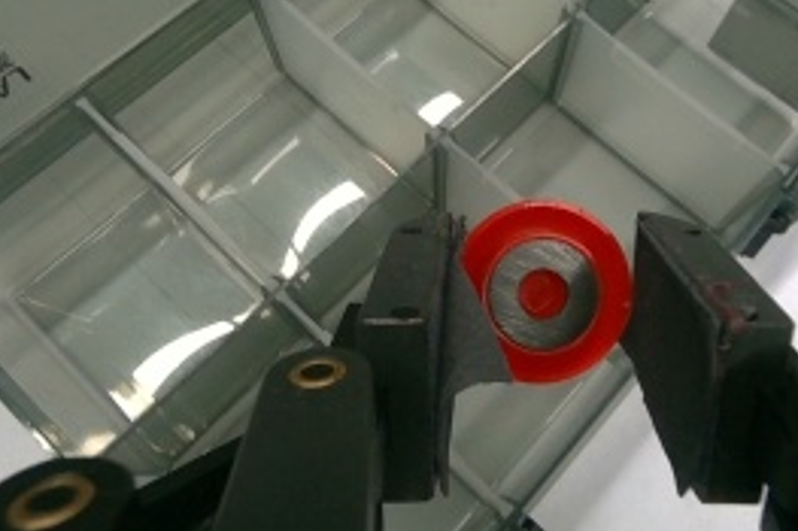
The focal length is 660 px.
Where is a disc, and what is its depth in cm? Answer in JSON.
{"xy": [544, 259], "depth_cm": 9.2}
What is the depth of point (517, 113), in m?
0.180
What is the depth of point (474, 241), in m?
0.092
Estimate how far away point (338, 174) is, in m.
0.186
